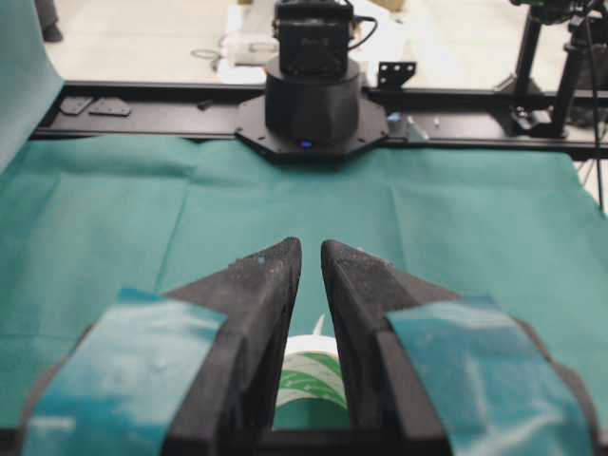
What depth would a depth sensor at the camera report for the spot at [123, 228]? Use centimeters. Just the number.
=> 64.0
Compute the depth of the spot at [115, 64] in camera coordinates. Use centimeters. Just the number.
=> 312.1
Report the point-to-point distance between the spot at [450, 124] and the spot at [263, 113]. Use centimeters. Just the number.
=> 28.7
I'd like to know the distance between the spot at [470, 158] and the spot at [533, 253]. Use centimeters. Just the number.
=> 21.4
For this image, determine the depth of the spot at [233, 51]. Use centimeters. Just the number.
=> 325.7
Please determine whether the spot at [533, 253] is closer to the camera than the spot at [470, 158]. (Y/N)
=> Y
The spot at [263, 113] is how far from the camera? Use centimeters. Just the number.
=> 84.8
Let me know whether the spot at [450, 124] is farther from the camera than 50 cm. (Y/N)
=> Y
